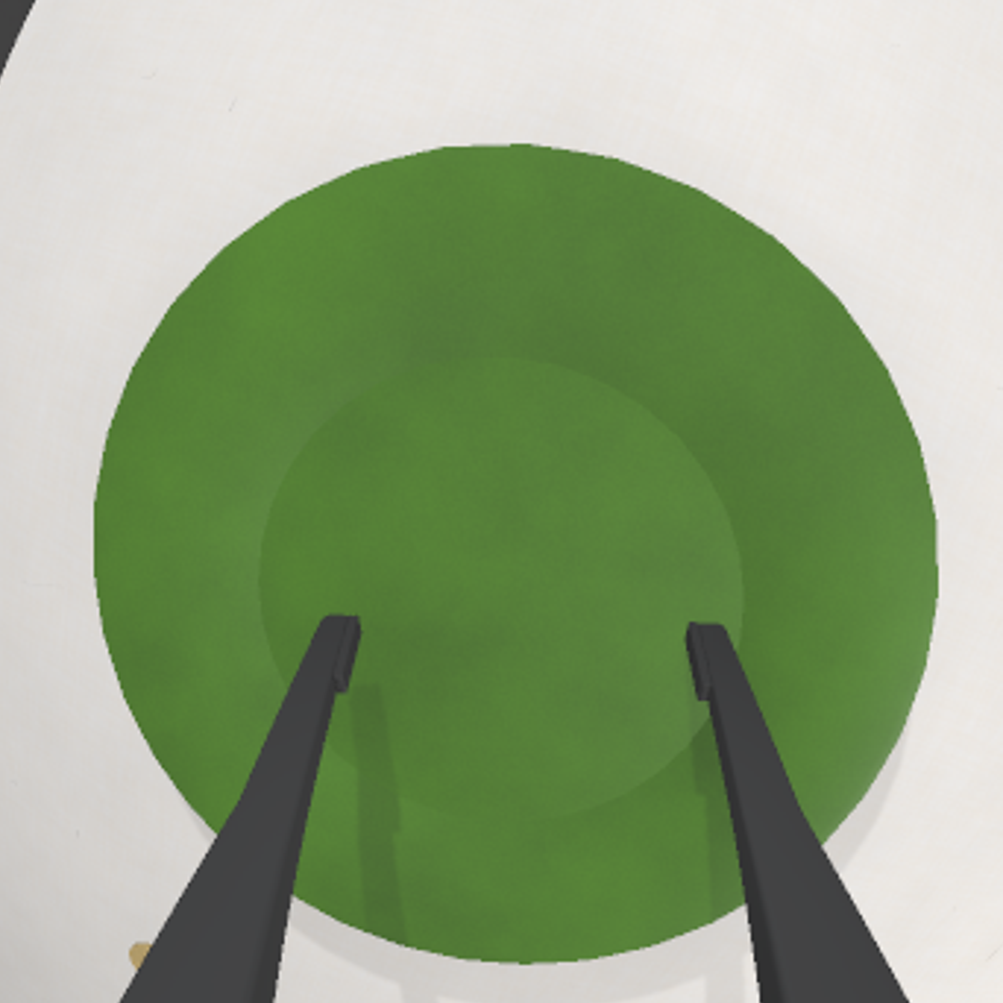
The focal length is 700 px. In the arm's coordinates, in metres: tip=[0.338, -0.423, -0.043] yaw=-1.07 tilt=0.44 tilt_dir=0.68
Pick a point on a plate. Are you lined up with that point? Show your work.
Plate: at (514, 541)
Where the gripper would land: (525, 620)
Offset right in the picture ~ -0.003 m
Offset up in the picture ~ 0.018 m
Picture right, in the arm's axes = (cos(yaw), sin(yaw)) = (cos(-1.07), sin(-1.07)) = (0.480, -0.877)
Picture up, in the arm's axes = (-sin(yaw), cos(yaw)) = (0.877, 0.480)
Move = offset right * picture right + offset up * picture up = -0.003 * (0.480, -0.877) + 0.018 * (0.877, 0.480) = (0.014, 0.011) m
New position = tip + move = (0.338, -0.423) + (0.014, 0.011) = (0.352, -0.412) m
Length of the move = sqrt(0.014**2 + 0.011**2) = 0.018 m
Lined up (within 0.02 m)? 0.018 < 0.02, so yes
